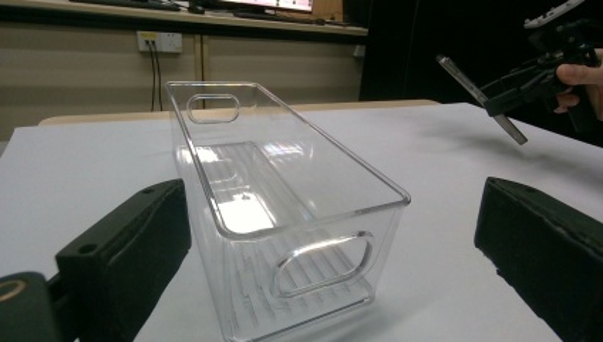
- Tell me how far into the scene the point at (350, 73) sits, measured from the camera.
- Close to 77.9 in.
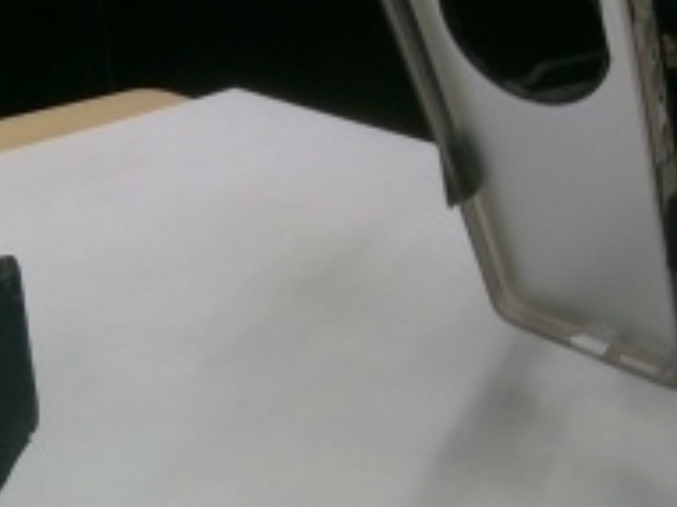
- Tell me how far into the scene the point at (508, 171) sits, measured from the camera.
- Close to 9.7 in.
